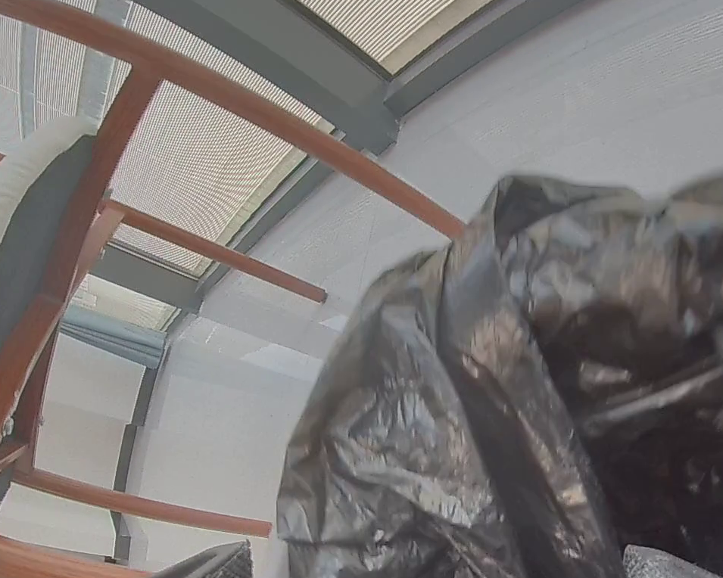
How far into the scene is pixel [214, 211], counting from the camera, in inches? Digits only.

51.7

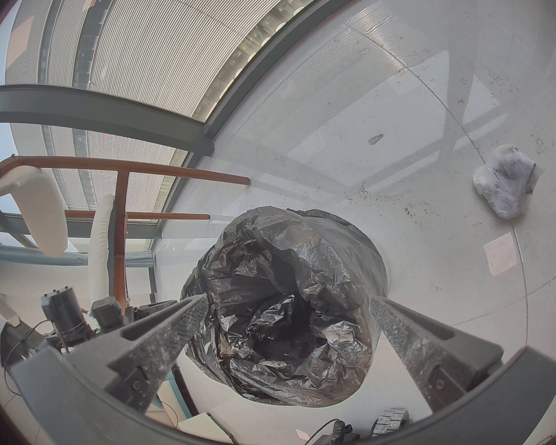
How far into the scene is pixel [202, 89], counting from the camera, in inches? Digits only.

24.5

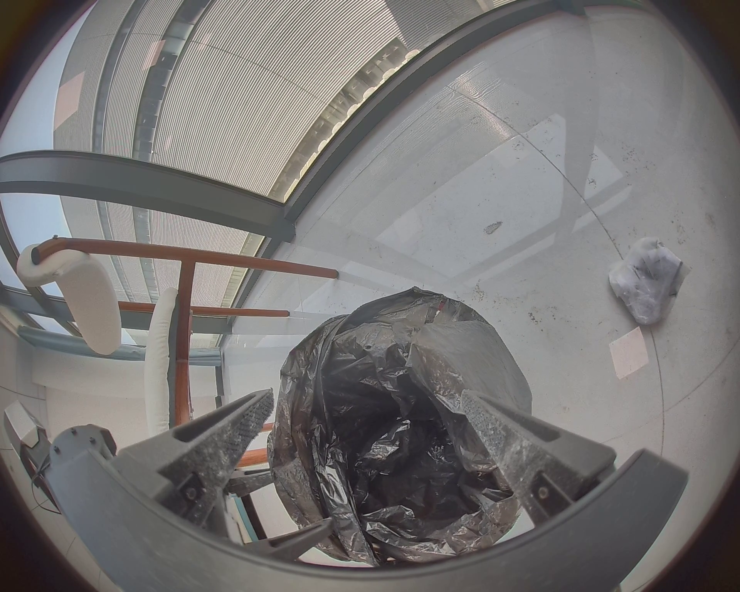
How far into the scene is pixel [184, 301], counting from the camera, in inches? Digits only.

12.5

